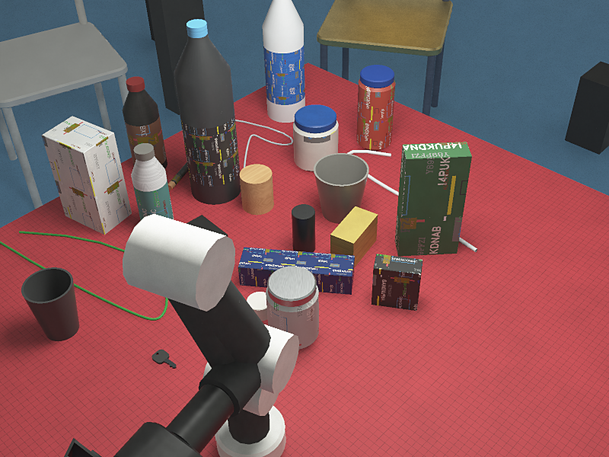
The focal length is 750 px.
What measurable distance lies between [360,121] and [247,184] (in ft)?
0.890

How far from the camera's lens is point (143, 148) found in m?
1.148

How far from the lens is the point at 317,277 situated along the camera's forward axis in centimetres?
110.4

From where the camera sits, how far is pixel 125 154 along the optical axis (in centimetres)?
290.3

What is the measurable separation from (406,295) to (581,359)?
0.250 m

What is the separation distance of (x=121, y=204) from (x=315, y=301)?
0.422 m

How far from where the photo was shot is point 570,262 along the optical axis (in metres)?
1.162

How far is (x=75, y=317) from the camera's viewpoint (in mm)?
1057

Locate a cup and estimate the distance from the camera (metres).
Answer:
(55, 311), 1.014 metres

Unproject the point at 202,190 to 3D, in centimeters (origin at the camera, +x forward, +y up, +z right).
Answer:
(127.0, 6.5, -17.3)

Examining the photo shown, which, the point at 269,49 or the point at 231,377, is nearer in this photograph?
the point at 231,377

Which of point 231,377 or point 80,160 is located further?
point 80,160

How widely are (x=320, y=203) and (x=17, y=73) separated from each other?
1.596 m

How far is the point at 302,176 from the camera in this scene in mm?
1342

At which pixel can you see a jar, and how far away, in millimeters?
[314,135], 1294 millimeters

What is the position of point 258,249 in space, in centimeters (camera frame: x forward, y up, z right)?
(114.0, -3.2, -7.0)

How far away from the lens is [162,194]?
1184 mm

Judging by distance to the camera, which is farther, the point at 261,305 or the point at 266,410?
the point at 261,305

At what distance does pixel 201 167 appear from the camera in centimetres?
123.7
